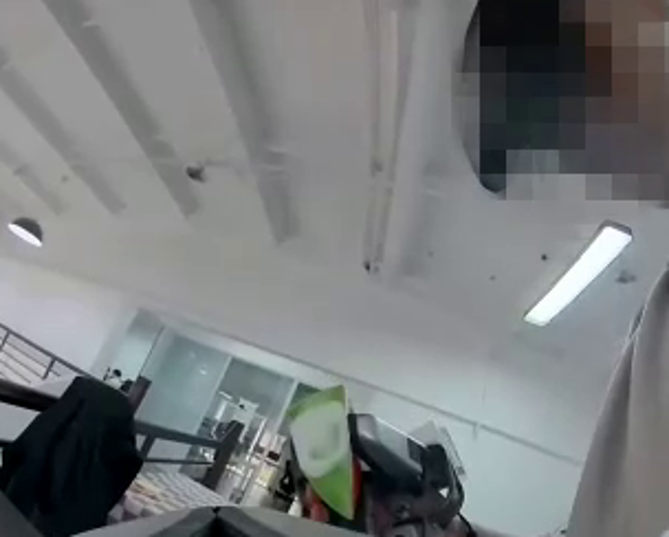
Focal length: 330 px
Prompt: Depth estimate for the surface at (300, 262), please.
Response: 4.00 m

Prompt: closer one? the surface at (282, 223) / the spot @ (324, 454)
Response: the spot @ (324, 454)

Prompt: What distance is there between the spot @ (324, 454) and the surface at (155, 58)?
Response: 3.27 m

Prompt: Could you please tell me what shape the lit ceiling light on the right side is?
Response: A long, thin rectangle.

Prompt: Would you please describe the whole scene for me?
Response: This is a tilted, upward-looking view of an indoor space with a white ceiling crossed by beams and fitted with lights. Along the bottom there are dark railings with a black cloth-like item, glass panels in the background, and a cluster of objects including a green and white one. Part of the upper right is pixelated, and a pale grey fabric-like surface runs down the right edge.

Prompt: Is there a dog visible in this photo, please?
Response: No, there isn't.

Prompt: Estimate the distance between the camera and the surface at (12, 157).
Response: 3.34 m

